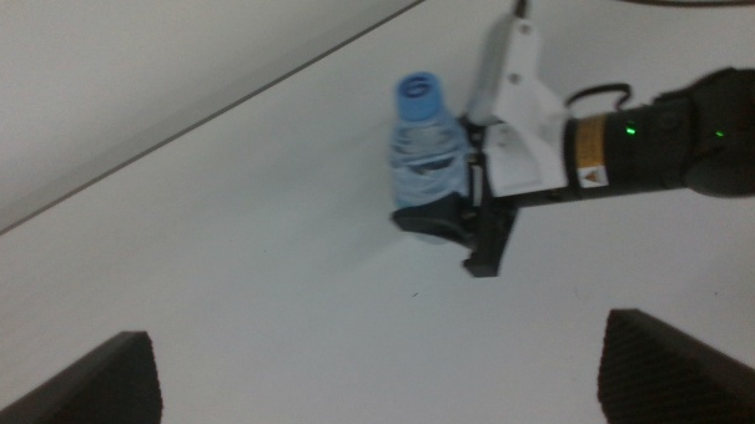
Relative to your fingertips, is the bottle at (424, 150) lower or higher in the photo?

higher

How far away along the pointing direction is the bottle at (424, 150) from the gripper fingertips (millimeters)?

273 millimeters

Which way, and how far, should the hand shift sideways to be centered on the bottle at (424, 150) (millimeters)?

right by 43 millimeters

